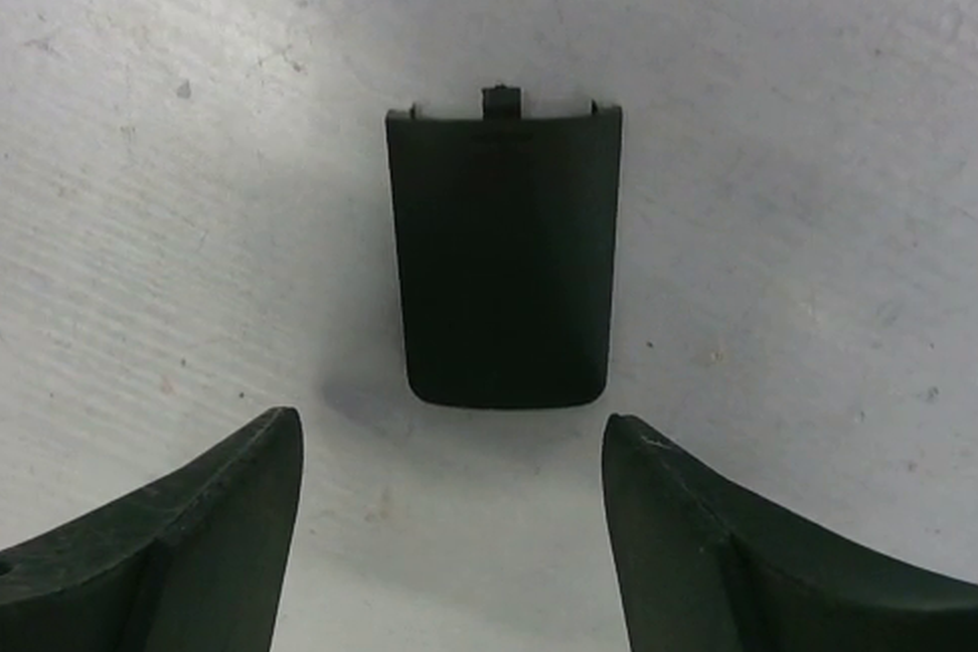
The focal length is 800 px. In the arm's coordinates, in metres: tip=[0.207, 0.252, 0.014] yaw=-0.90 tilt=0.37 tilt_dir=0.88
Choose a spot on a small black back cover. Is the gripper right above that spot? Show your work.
Small black back cover: at (502, 194)
Where the gripper would land: (451, 408)
Error right in the picture: about 0.008 m
Error up in the picture: about 0.044 m
Picture right, in the arm's axes = (cos(yaw), sin(yaw)) = (cos(-0.90), sin(-0.90)) = (0.622, -0.783)
Picture up, in the arm's axes = (-sin(yaw), cos(yaw)) = (0.783, 0.622)
Move = error right * picture right + error up * picture up = 0.008 * (0.622, -0.783) + 0.044 * (0.783, 0.622) = (0.039, 0.021) m
Target = tip + move = (0.207, 0.252) + (0.039, 0.021) = (0.246, 0.273) m
Distance to move = sqrt(0.039^2 + 0.021^2) = 0.044 m
Lined up (within 0.02 m)? 0.044 >= 0.02, so no
